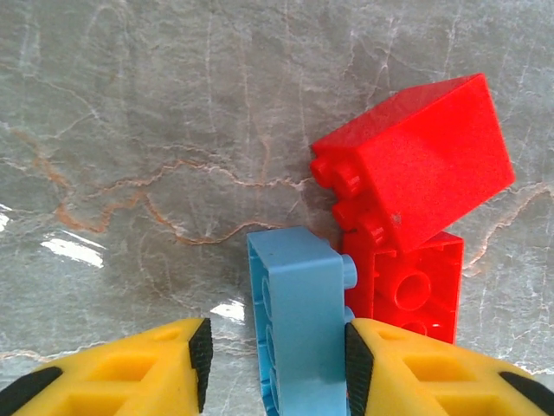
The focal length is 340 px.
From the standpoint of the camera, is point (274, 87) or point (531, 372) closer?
point (274, 87)

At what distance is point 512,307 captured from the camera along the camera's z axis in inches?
5.71

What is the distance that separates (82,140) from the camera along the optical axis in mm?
92

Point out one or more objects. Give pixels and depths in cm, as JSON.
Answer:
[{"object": "light blue lego", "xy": [299, 321], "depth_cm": 8.5}]

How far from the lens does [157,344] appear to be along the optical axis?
2.87 inches

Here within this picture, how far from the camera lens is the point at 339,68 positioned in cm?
10.6

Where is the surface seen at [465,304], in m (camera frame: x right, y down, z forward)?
(0.079, 0.039, 0.138)

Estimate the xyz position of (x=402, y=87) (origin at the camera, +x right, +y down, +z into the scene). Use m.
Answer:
(0.043, -0.040, 0.112)

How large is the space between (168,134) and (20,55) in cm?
4.0

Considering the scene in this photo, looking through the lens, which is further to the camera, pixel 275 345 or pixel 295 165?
pixel 295 165

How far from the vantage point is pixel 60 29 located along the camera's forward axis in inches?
3.39

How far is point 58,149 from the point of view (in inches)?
3.60

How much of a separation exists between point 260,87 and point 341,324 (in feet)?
0.232

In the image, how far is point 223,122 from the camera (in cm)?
10.1

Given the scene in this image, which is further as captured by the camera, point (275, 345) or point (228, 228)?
point (228, 228)

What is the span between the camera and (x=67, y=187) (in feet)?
0.308

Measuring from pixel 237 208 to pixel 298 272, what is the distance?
0.034 metres
